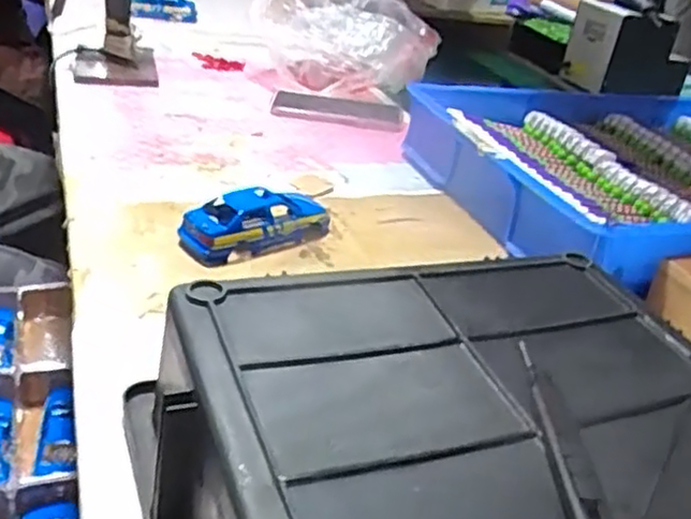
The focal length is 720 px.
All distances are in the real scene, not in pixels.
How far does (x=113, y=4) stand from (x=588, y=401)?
85.9cm

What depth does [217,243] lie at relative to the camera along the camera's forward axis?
578 mm

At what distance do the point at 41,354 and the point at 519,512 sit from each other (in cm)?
67.5

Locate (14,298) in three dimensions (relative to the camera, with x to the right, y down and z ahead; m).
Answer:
(-0.376, 0.044, 0.851)

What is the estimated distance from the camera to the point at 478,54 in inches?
56.04

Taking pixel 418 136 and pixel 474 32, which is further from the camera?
pixel 474 32

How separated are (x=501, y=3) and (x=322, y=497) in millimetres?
1384

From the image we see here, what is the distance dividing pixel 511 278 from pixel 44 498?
0.427 metres

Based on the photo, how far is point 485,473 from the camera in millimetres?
299

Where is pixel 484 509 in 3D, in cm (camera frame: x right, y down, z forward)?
(5.5, 9.8, 28.3)

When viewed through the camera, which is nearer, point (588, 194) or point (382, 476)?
point (382, 476)

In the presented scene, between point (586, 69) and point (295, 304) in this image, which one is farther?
point (586, 69)

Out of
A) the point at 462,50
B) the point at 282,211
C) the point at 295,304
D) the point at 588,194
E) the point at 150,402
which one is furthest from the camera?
the point at 462,50

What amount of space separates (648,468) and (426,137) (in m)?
0.540

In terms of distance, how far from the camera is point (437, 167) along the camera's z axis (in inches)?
31.73

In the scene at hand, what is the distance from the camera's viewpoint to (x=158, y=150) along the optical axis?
76.4 centimetres

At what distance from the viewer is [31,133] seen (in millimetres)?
1422

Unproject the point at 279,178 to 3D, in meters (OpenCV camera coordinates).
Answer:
(-0.067, -0.084, 0.749)

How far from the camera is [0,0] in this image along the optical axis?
1400mm

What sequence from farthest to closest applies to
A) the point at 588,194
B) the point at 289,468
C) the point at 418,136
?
the point at 418,136 > the point at 588,194 > the point at 289,468

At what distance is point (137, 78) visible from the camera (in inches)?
37.58

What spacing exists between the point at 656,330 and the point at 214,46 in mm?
900

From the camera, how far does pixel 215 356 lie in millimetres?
331
